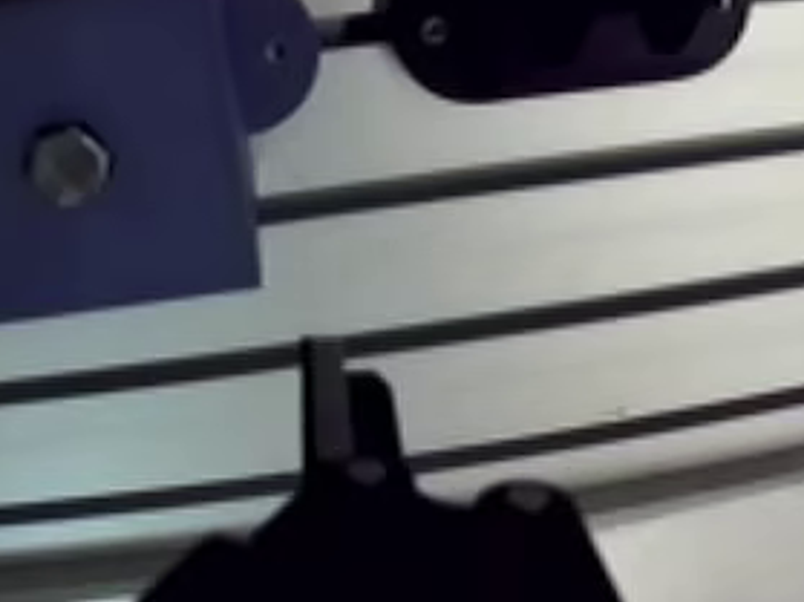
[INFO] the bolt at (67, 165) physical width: 1.8 cm
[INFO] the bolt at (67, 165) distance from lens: 23.6 cm
